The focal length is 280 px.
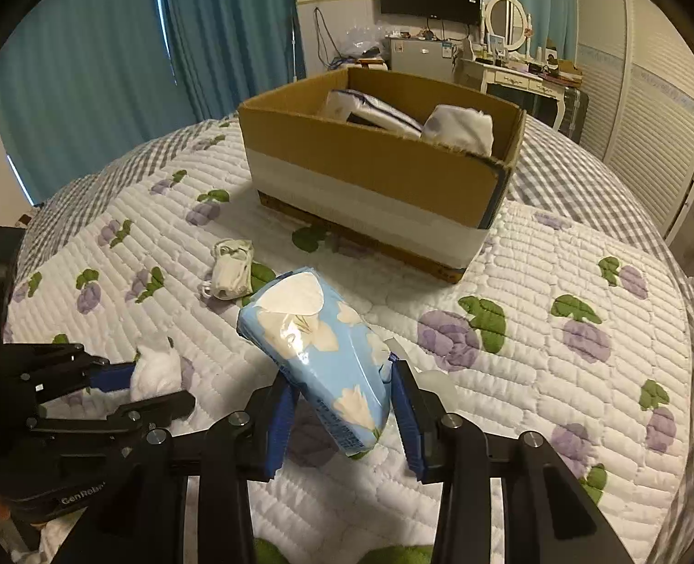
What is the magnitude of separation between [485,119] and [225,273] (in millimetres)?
242

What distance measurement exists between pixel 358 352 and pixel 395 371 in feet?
0.055

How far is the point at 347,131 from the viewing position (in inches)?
6.23

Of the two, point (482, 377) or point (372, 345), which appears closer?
point (372, 345)

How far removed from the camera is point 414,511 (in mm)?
104

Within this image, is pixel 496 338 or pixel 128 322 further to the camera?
pixel 128 322

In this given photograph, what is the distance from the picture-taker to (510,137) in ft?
0.781

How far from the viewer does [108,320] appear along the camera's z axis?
21.0 centimetres

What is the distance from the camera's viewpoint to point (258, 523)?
10.8 centimetres

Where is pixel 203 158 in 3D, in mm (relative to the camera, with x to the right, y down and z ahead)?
(-210, -185, 351)

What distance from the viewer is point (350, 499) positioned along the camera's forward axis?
0.114 metres

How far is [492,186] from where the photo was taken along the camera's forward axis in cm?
13.8

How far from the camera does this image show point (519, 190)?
0.286 meters

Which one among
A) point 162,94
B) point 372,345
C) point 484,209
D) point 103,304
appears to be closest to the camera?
point 372,345

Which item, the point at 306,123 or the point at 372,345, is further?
the point at 306,123

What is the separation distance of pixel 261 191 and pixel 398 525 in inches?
11.18

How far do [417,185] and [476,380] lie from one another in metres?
0.126

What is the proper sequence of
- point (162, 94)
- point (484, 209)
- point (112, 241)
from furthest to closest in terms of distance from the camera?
point (162, 94) > point (112, 241) > point (484, 209)

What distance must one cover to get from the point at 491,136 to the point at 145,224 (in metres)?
0.386

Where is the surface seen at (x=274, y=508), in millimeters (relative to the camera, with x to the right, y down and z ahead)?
(-39, 123, 114)

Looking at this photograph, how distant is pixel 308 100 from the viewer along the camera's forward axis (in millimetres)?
260

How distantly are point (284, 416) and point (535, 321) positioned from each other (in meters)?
0.181

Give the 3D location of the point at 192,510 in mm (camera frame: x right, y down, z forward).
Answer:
(-91, 133, 106)
